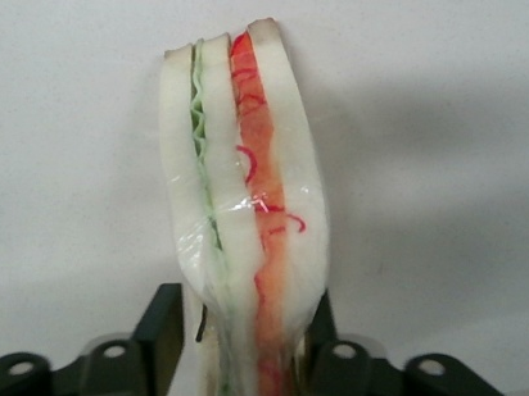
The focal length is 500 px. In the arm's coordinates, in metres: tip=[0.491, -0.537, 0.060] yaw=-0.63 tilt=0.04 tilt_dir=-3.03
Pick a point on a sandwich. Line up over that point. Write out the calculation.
Sandwich: pixel (245, 209)
Going straight down, the gripper lands at: (245, 309)
Gap right in the image ≈ 0.003 m
Gap up in the image ≈ 0.040 m
Image right, in the arm's axes = (cos(yaw), sin(yaw)) = (cos(-0.63), sin(-0.63)) = (0.808, -0.589)
Image up, in the arm's axes = (-sin(yaw), cos(yaw)) = (0.589, 0.808)
Move = gap right × image right + gap up × image up = 0.003 × (0.808, -0.589) + 0.040 × (0.589, 0.808) = (0.026, 0.031) m
New position = tip + move = (0.491, -0.537) + (0.026, 0.031) = (0.517, -0.506) m
Distance to move = √(0.026² + 0.031²) = 0.040 m
Lined up already (within 0.02 m)? 0.040 ≥ 0.02, so no
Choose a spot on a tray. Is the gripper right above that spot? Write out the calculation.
Tray: pixel (509, 91)
Going straight down, the gripper lands at: (245, 309)
Gap right in the image ≈ 0.104 m
Gap up in the image ≈ 0.066 m
Image right, in the arm's axes = (cos(yaw), sin(yaw)) = (cos(-0.63), sin(-0.63)) = (0.808, -0.589)
Image up, in the arm's axes = (-sin(yaw), cos(yaw)) = (0.589, 0.808)
Move = gap right × image right + gap up × image up = 0.104 × (0.808, -0.589) + 0.066 × (0.589, 0.808) = (0.123, -0.008) m
New position = tip + move = (0.491, -0.537) + (0.123, -0.008) = (0.614, -0.545) m
Distance to move = √(0.123² + (-0.008)²) = 0.123 m
Lined up (within 0.02 m)? 0.123 ≥ 0.02, so no
